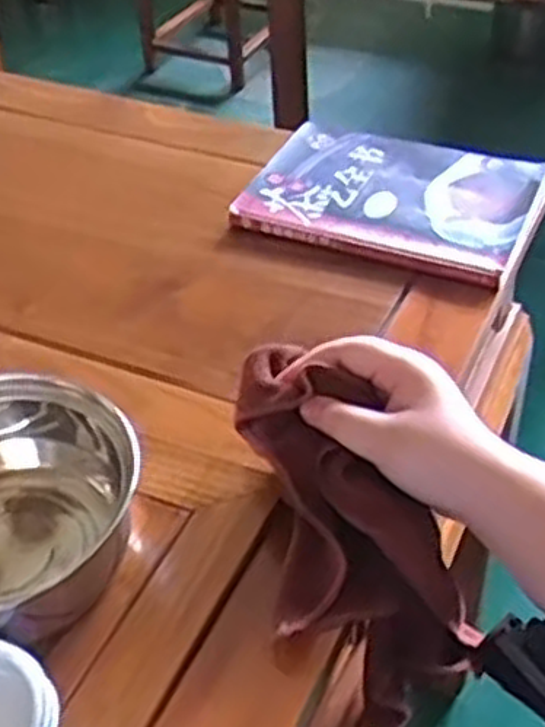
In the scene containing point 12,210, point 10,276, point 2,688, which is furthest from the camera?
point 12,210

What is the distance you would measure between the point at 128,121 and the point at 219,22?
192.5cm

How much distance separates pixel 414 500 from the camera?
22.35 inches

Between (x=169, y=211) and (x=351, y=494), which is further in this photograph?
(x=169, y=211)

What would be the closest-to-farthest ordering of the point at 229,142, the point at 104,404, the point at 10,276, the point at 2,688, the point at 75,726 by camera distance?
the point at 2,688, the point at 75,726, the point at 104,404, the point at 10,276, the point at 229,142

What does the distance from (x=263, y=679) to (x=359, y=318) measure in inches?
12.19

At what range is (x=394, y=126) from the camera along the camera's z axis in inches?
98.75

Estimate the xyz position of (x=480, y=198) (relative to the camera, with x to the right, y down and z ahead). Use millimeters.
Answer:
(177, -140, 813)

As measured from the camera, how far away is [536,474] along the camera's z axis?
1.831 ft

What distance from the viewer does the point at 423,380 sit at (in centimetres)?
57.9

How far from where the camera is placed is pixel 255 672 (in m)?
0.525

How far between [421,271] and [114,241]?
26.2 centimetres

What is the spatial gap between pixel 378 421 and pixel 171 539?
14.4 centimetres

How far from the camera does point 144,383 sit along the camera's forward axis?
693 mm

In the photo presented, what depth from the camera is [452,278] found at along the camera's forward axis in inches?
30.13

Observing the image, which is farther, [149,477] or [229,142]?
[229,142]

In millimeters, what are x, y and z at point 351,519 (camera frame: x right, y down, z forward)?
(45, 87, 548)

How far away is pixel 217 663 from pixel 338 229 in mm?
394

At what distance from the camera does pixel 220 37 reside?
273.4 cm

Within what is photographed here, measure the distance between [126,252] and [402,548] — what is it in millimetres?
380

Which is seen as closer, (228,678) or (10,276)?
(228,678)

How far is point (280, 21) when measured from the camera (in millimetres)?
2194

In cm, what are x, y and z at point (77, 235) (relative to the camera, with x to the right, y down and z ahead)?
(-16.7, -11.1, 83.7)
